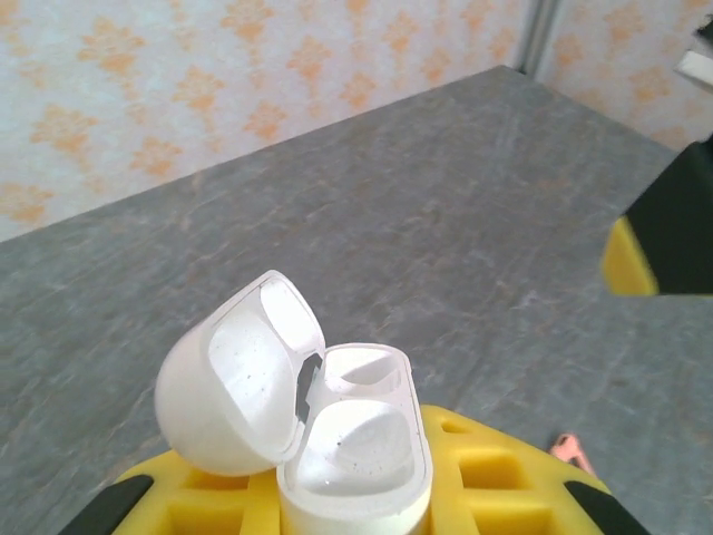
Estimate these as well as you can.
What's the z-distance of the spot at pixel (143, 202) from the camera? 51.6 centimetres
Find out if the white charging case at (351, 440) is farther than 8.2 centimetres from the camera Nope
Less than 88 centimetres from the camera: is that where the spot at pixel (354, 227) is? Yep
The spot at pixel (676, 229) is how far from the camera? 16.3 centimetres
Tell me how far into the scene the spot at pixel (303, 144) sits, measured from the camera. 59.1 centimetres
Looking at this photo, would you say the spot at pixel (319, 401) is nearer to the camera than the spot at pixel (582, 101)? Yep
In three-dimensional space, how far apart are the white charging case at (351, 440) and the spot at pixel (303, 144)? 56.7 centimetres
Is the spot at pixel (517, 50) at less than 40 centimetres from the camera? Nope
